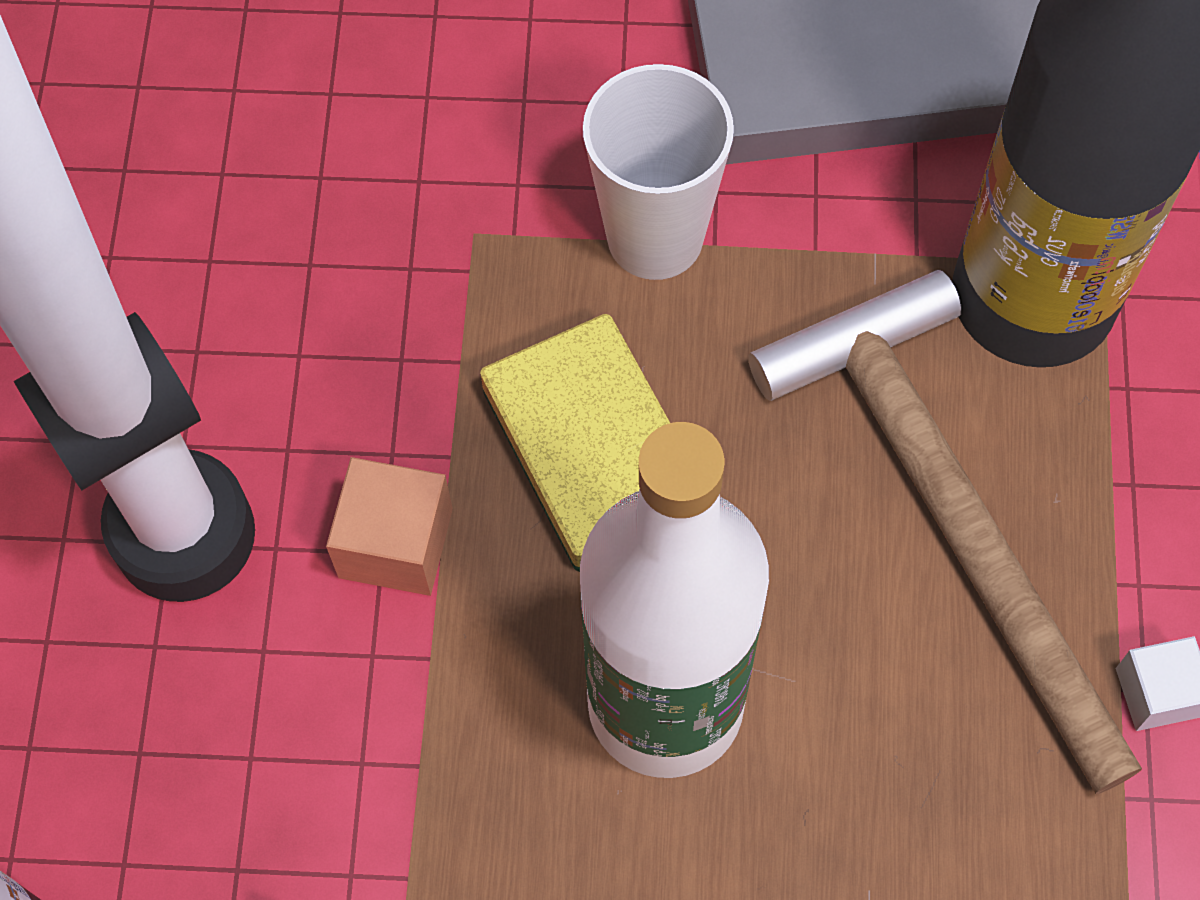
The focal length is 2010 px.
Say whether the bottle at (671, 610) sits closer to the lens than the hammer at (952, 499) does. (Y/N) Y.
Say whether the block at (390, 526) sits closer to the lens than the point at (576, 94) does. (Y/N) Y.
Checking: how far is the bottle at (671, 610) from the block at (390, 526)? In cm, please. 23.4cm.
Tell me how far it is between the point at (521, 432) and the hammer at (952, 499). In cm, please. 21.6cm.
